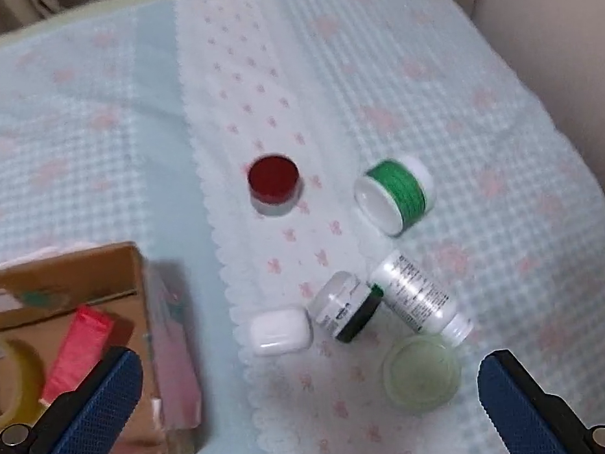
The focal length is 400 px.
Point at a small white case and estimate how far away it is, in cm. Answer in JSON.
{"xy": [281, 329], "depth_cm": 33.9}
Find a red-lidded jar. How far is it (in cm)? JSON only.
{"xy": [274, 178], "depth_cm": 37.8}
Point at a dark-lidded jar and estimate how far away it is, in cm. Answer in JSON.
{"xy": [344, 306], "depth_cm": 32.1}
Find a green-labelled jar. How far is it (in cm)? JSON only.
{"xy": [393, 190], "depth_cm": 34.7}
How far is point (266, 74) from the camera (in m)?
0.482
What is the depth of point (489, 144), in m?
0.449
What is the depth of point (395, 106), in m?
0.468
